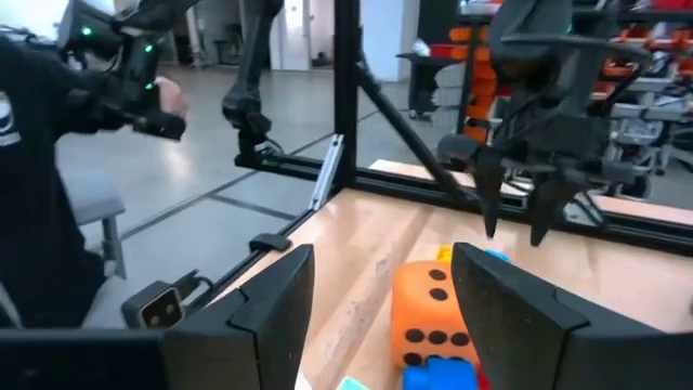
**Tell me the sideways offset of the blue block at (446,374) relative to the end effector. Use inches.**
Right 2.8 in.

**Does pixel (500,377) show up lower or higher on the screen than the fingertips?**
Lower.

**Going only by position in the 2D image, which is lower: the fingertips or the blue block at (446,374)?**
The blue block at (446,374).

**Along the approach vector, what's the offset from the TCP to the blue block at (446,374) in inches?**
Approx. 4.9 in.

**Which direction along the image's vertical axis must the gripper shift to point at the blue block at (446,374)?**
Down.

